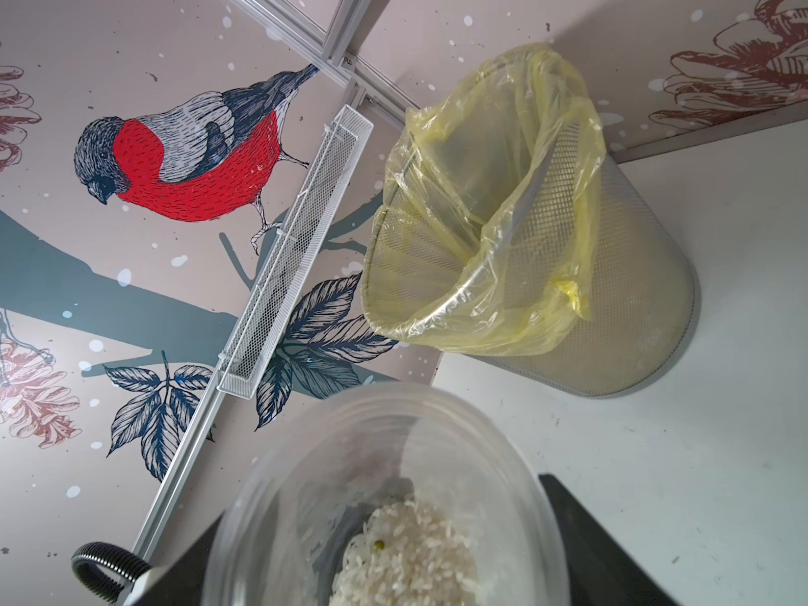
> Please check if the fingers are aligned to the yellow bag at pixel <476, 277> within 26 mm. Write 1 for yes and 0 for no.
0
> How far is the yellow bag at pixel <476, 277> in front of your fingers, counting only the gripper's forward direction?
about 140 mm
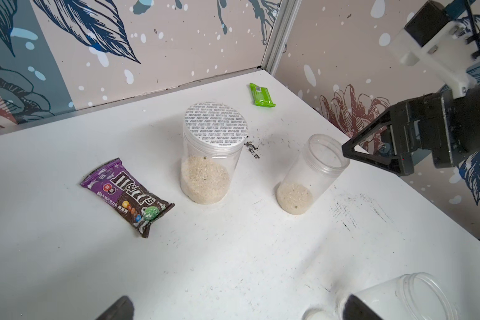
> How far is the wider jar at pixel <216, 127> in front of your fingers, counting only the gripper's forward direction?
about 204 mm
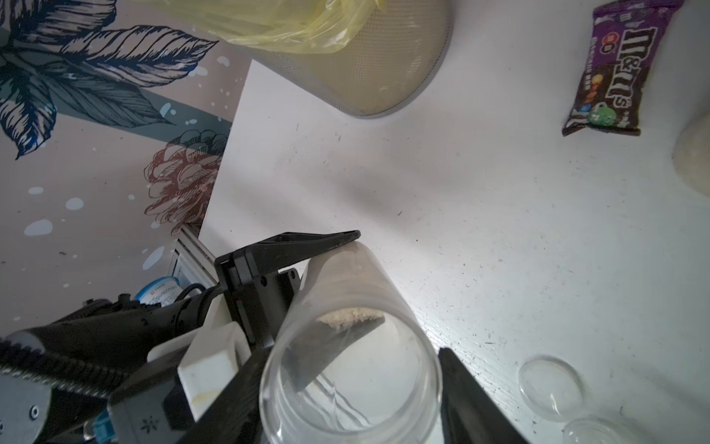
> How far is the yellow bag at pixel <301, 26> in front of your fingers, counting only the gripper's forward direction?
about 154 mm
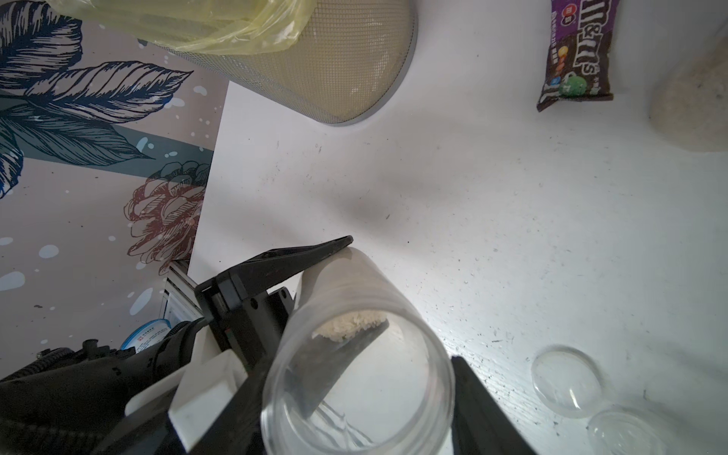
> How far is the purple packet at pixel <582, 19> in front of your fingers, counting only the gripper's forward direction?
about 238 mm
